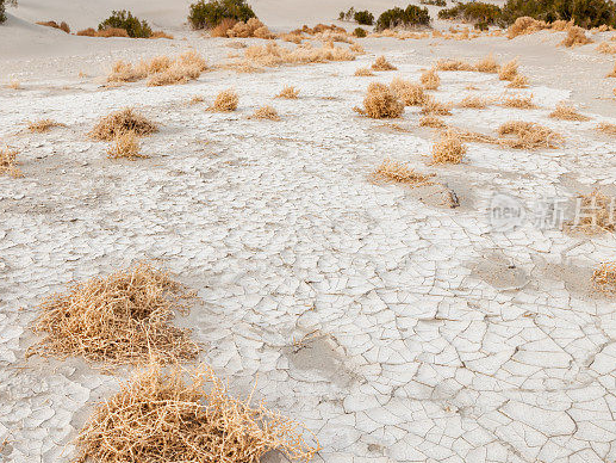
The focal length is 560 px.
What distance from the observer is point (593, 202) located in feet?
17.8

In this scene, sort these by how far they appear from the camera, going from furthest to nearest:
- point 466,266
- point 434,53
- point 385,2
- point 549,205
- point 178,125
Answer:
point 385,2
point 434,53
point 178,125
point 549,205
point 466,266

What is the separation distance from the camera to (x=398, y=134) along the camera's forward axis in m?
7.82

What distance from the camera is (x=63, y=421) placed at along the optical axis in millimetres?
2588

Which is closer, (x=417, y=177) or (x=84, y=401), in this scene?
(x=84, y=401)

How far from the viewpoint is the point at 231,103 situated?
887 centimetres

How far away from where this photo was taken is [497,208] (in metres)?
5.34

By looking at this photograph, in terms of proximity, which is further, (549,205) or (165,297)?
(549,205)

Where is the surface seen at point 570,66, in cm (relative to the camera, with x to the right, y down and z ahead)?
(643, -407, 1396)

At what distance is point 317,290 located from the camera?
3909 mm

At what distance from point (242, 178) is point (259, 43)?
13437 millimetres

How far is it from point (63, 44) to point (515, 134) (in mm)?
14148

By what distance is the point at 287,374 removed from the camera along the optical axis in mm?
3050

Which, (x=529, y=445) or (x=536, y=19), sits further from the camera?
(x=536, y=19)

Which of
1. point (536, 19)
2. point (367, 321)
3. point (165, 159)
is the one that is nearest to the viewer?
point (367, 321)

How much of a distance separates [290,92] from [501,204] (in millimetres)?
5472

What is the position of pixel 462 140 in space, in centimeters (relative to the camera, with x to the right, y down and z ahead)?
(202, -120, 741)

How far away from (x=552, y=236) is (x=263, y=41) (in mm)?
16159

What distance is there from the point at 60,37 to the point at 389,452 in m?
18.6

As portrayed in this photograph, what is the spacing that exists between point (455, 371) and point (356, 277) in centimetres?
115

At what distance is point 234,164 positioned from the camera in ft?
21.1

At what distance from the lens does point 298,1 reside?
43.4 meters

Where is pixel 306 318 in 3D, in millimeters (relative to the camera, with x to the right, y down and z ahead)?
(-12, 548, 3581)
